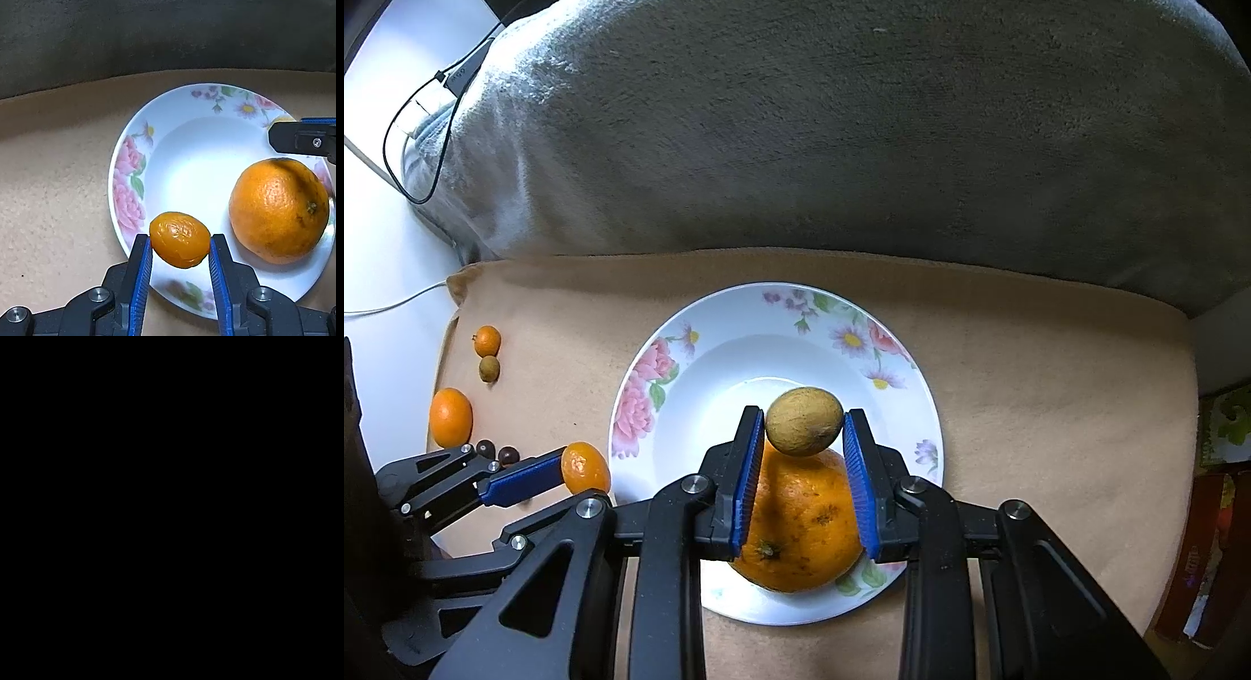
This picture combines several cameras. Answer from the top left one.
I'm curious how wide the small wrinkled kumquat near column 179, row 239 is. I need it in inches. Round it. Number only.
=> 1
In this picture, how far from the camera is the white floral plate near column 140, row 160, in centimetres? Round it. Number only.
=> 17
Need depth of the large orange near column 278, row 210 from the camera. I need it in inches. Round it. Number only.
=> 6
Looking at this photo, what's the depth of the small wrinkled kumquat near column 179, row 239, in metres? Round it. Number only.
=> 0.11
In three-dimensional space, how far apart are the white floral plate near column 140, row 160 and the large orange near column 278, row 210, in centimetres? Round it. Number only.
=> 9
